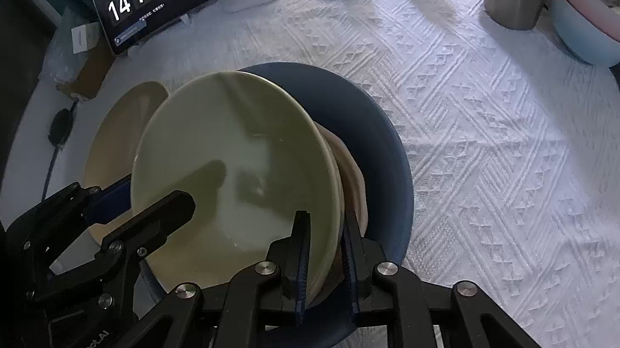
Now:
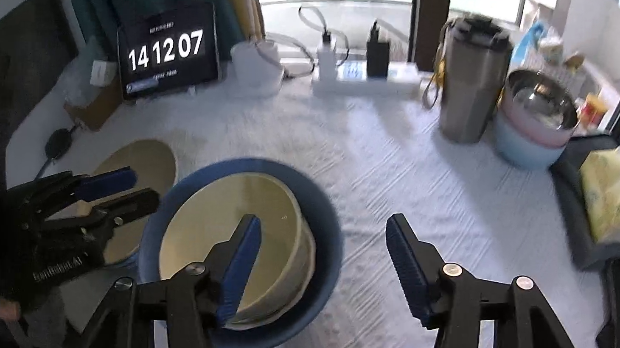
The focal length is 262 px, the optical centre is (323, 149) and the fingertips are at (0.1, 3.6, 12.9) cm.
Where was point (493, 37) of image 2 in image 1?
out of view
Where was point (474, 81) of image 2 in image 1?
out of view
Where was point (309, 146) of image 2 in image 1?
[332, 44]
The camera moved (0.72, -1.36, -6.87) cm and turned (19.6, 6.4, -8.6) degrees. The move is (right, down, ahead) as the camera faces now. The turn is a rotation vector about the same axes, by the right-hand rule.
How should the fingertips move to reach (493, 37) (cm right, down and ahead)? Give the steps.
Match in image 1: out of view, so can't triangulate
Estimated depth ~ 22.7 cm
Right of the camera ~ 19.1 cm
Down from the camera ~ -12.5 cm
Offset = (right, down, depth) - fingertips = (19.1, -12.5, 22.7) - (0.1, 3.6, 12.9) = (19.0, -16.1, 9.8) cm
Would closing now pinch that exact spot? no
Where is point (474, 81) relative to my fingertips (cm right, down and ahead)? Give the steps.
Match in image 1: out of view, so can't triangulate
Estimated depth ~ 26.4 cm
Right of the camera ~ 17.9 cm
Down from the camera ~ -8.1 cm
Offset = (right, down, depth) - fingertips = (17.9, -8.1, 26.4) - (0.1, 3.6, 12.9) = (17.8, -11.7, 13.5) cm
Would closing now pinch that exact spot? no
